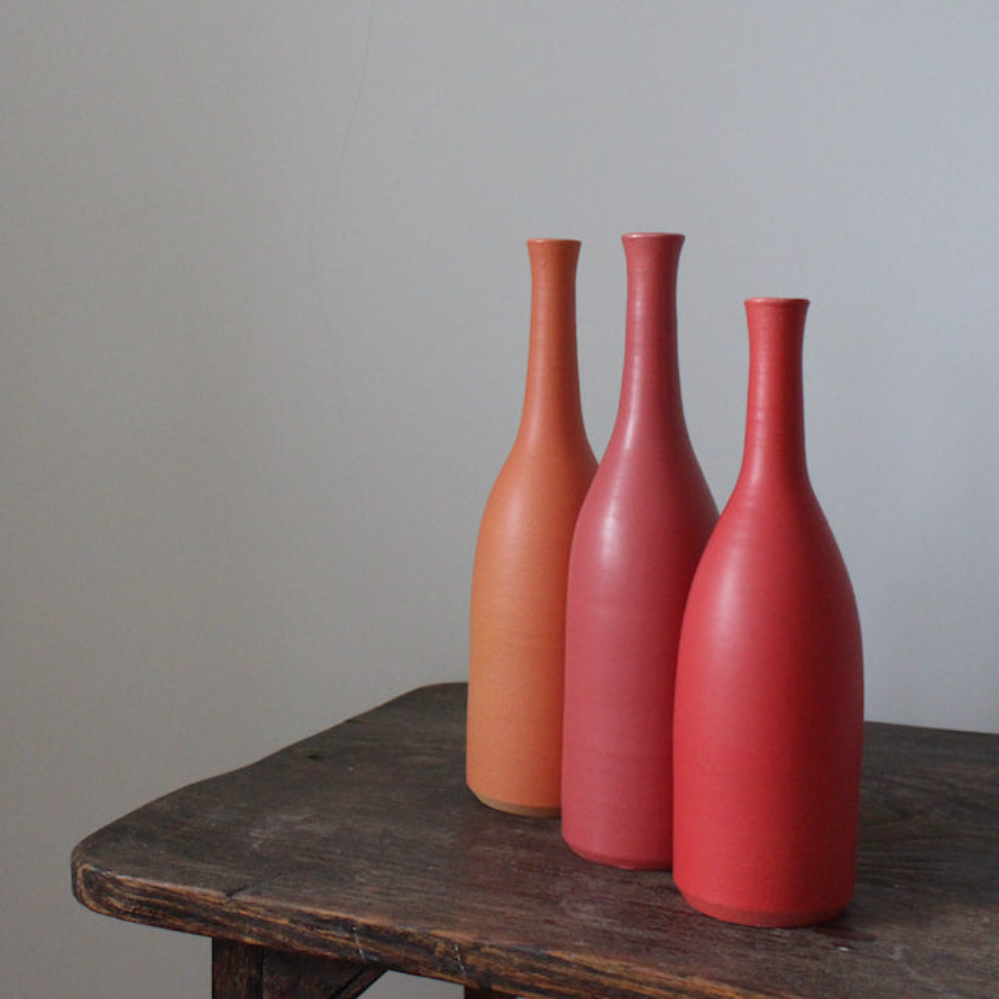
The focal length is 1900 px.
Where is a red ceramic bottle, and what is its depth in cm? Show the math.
Position in the image: (632, 589)
Endpoints: (609, 860), (661, 233)
Apparent span = √((661 - 609)² + (860 - 233)²) = 629 px
Real span ≈ 29.5 cm
Depth = focal length × real span / apparent span = 1900 × 29.5 / 629 = 89.1 cm
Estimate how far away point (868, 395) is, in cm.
129.1
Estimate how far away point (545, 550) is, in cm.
95.6
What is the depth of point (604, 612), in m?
0.888
